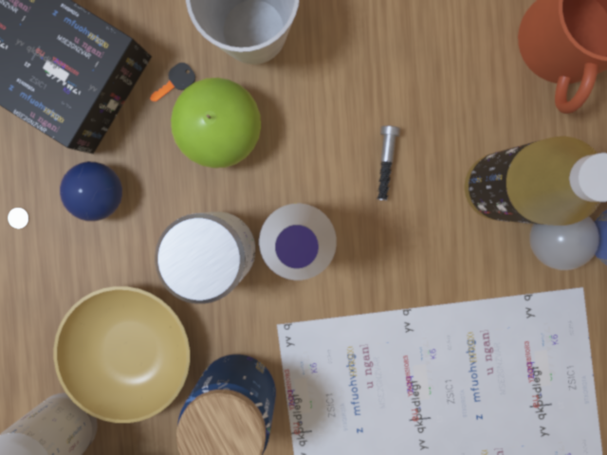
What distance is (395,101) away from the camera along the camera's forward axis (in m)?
0.595

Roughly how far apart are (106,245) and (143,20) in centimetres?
22.4

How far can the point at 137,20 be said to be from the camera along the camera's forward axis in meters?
0.593

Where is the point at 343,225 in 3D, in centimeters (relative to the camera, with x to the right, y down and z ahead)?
(3.9, -0.2, 59.9)

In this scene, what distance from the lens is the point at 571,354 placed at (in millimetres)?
603

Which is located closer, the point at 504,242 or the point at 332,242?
the point at 332,242

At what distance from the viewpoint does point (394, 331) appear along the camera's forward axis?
1.978 ft

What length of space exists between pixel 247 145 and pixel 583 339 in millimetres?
373

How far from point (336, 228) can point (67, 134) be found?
0.262 m

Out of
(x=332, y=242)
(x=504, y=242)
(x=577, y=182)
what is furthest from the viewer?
(x=504, y=242)

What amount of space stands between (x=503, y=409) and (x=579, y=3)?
1.290 ft

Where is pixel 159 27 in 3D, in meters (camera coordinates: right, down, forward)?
(-0.140, -0.195, 0.593)

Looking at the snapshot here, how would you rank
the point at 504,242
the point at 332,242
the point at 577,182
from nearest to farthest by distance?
the point at 577,182
the point at 332,242
the point at 504,242

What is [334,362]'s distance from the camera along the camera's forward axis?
1.983 ft

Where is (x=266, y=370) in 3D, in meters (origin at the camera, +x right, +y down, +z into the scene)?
(-0.036, 0.138, 0.591)

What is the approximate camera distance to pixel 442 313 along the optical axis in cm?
60.2

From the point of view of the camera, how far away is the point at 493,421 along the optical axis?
1.988 feet

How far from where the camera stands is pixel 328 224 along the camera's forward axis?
46.8cm

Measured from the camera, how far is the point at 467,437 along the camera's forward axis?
0.607m

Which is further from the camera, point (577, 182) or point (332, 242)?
point (332, 242)

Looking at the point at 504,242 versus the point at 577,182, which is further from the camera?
the point at 504,242

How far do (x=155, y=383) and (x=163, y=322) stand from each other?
6.1 centimetres

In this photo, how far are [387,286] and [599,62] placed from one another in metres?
0.266
